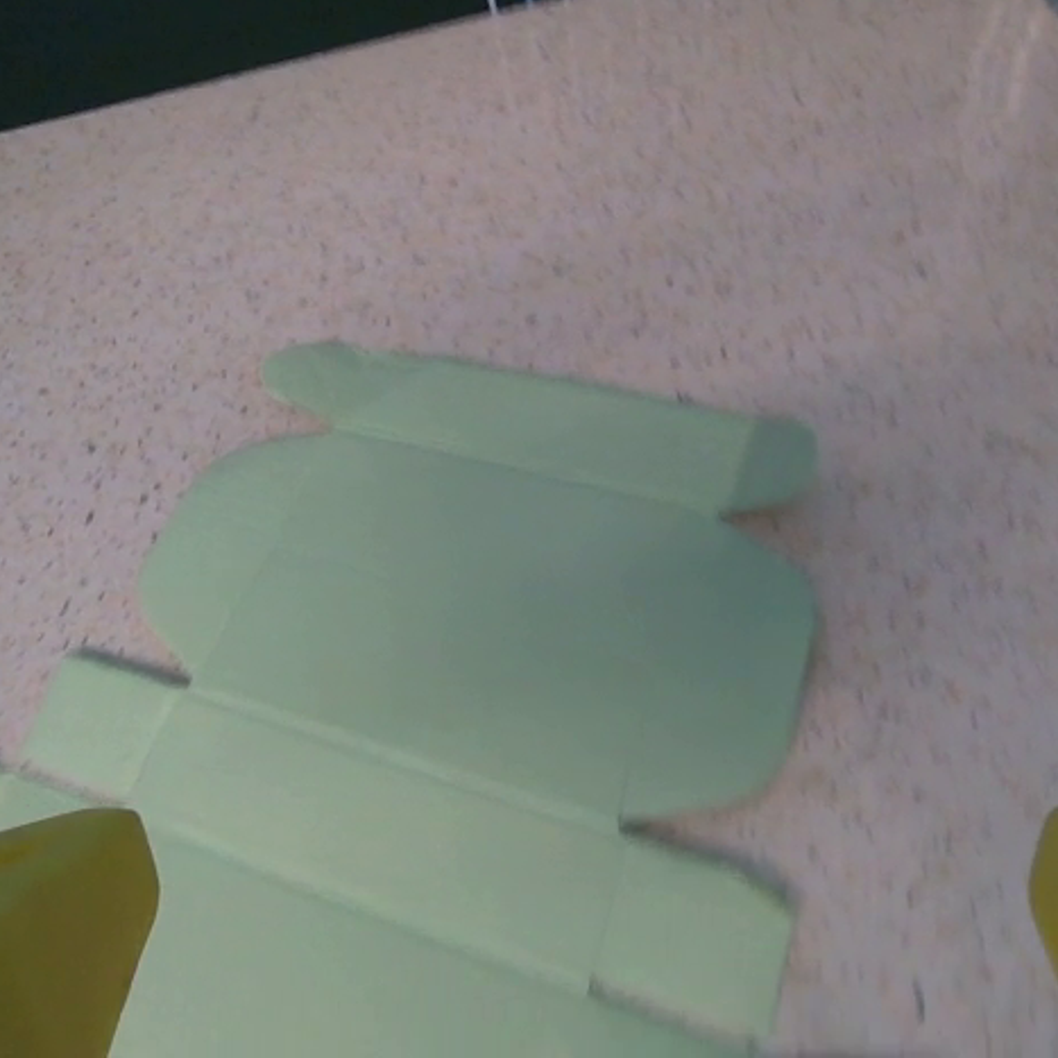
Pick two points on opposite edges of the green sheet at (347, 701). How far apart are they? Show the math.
Real size ≈ 23.4 cm
Endpoints: (48, 701), (796, 701)
Apparent size = 796 − 48 = 748 px
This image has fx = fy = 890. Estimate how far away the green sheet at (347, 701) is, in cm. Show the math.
Distance = focal length × real size ÷ apparent size = 890 × 23.4 ÷ 748 = 27.8 cm
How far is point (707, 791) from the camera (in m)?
0.244
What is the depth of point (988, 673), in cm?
25.1
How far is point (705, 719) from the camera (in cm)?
25.5
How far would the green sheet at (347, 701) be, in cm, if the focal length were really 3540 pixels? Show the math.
Distance = focal length × real size ÷ apparent size = 3540 × 23.4 ÷ 748 = 110.7 cm
